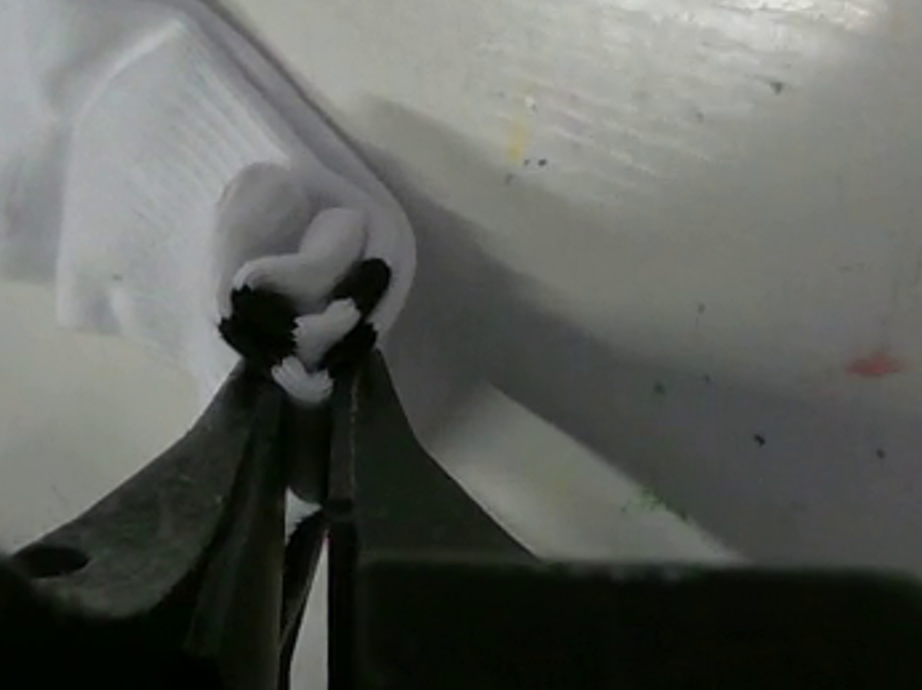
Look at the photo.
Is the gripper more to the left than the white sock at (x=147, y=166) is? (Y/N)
N
